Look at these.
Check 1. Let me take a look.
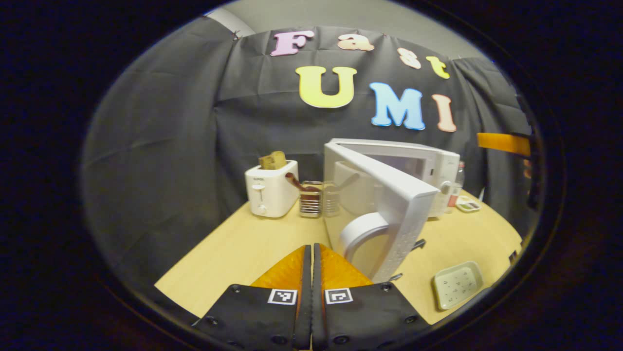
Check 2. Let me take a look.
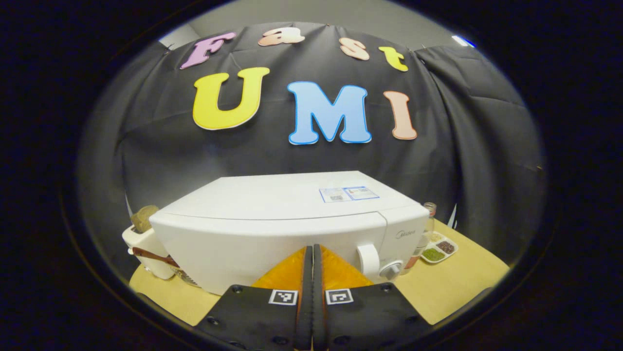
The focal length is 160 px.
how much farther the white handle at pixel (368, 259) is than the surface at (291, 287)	2.7 inches
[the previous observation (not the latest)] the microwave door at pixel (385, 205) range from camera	5.1 inches
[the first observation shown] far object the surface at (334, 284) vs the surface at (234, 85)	the surface at (234, 85)
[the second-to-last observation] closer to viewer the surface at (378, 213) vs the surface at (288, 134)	the surface at (378, 213)
